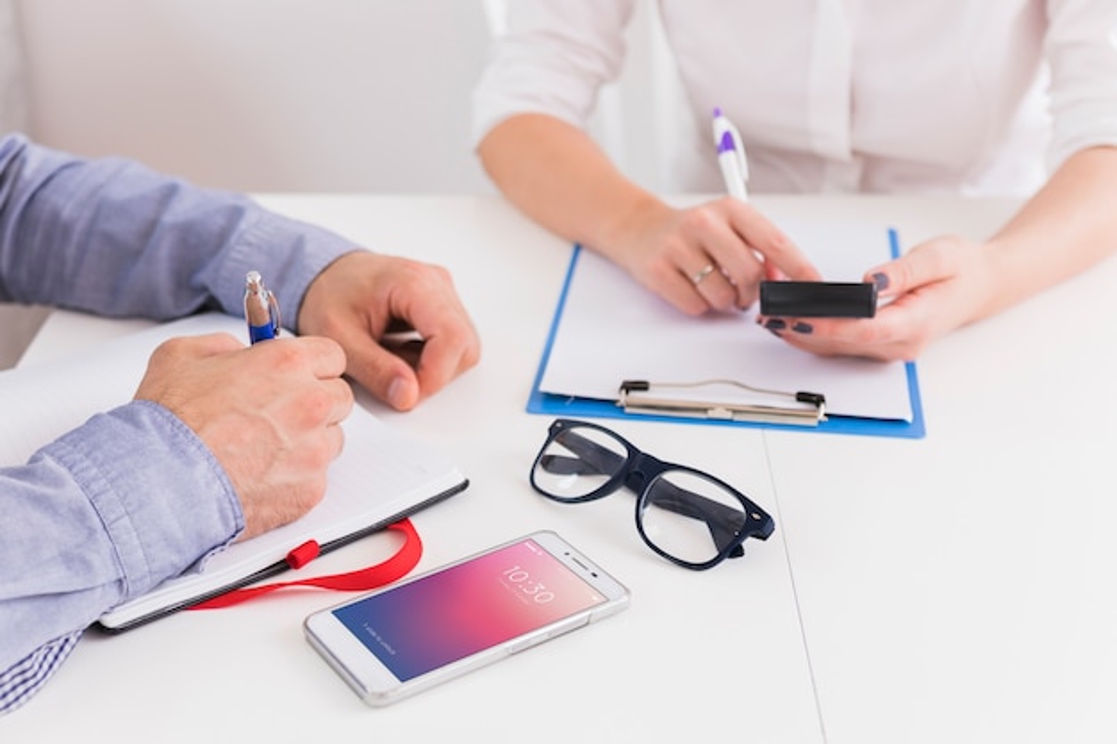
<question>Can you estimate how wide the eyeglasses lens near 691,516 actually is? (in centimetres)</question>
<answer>5.2 cm</answer>
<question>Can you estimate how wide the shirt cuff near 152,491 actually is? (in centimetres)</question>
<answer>8.4 cm</answer>
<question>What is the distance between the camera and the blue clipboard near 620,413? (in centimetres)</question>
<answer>109.4 cm</answer>
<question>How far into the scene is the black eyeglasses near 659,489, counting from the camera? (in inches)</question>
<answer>39.7 in</answer>
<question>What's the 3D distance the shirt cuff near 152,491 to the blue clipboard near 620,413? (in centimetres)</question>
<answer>28.8 cm</answer>
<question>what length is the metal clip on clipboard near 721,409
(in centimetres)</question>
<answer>11.3 cm</answer>
